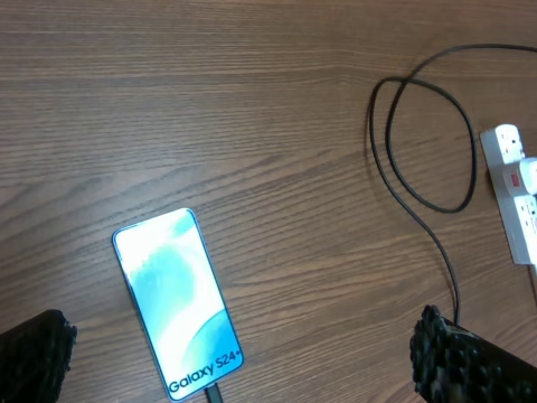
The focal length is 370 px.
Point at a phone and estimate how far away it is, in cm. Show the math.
Location: (160, 246)
Edge pixels: (140, 317), (220, 290)
Span in the image = √((220 - 140)² + (317 - 290)²) = 84 px
True span ≈ 7.3 cm
Distance from the camera = focal length × true span / span in the image = 370 × 7.3 / 84 = 32.2 cm
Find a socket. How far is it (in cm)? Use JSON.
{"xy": [526, 230], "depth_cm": 51.8}
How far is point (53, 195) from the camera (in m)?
0.303
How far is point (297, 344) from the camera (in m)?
0.374
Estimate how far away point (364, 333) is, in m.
0.410
